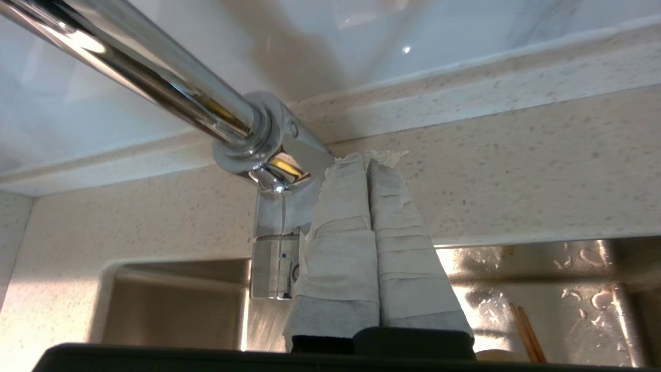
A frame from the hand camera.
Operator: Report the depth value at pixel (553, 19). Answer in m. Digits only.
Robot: 0.181
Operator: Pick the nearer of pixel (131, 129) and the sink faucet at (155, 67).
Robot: sink faucet at (155, 67)
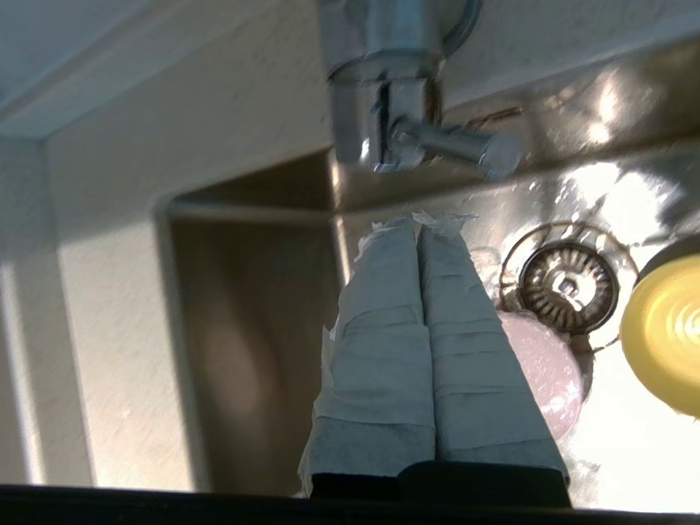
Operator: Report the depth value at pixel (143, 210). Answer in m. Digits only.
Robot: 0.400
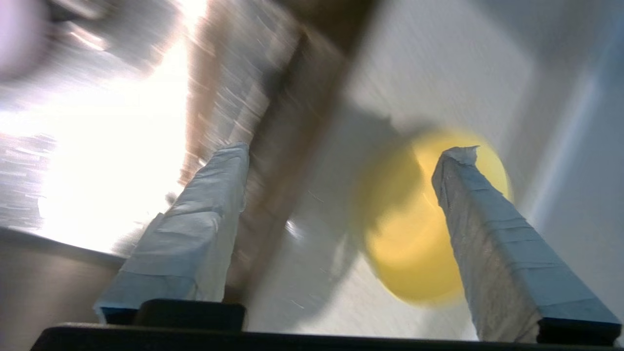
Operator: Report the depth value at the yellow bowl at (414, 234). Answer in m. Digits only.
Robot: 0.276
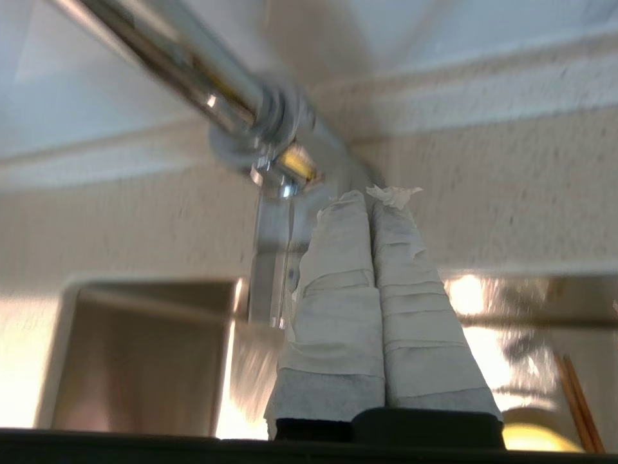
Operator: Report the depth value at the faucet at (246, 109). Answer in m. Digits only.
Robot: 0.161
